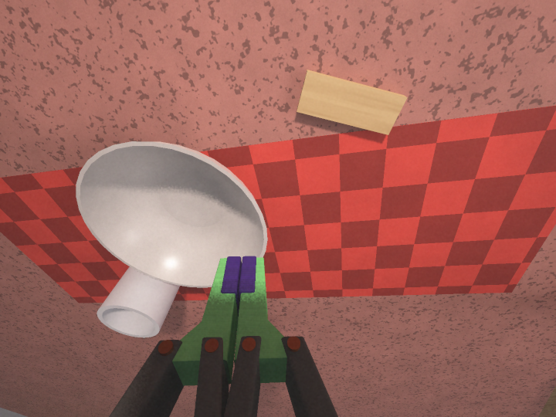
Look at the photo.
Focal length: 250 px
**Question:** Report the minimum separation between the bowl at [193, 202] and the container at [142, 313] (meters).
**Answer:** approx. 0.005 meters

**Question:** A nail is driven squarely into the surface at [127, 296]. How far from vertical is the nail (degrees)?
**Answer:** approx. 90°

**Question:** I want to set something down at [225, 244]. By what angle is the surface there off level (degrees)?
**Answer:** approx. 43°

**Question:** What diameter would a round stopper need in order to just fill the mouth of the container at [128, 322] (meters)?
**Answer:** approx. 0.051 meters

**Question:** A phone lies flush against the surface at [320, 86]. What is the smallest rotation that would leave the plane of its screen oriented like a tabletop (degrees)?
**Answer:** approx. 0°

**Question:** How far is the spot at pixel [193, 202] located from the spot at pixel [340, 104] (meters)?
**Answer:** approx. 0.159 meters

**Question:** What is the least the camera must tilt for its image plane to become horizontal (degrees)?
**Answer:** approx. 37°

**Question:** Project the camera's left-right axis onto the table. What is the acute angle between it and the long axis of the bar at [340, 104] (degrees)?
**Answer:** approx. 12°

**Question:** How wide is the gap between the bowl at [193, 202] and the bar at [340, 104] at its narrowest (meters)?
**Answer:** approx. 0.064 meters

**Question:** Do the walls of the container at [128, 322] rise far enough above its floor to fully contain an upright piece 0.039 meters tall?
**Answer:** yes

